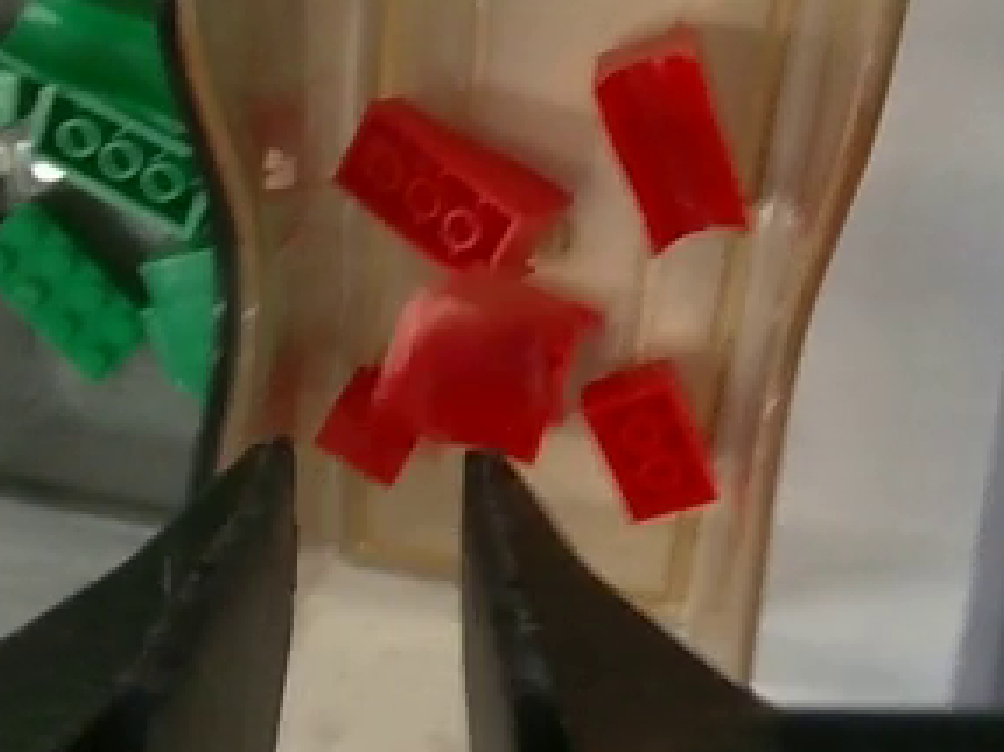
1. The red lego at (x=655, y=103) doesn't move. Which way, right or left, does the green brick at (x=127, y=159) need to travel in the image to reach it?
right
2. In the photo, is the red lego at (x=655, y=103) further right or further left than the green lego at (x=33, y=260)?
right
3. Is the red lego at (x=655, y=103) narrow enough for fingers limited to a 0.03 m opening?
yes
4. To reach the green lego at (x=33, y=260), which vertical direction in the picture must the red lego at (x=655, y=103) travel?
down
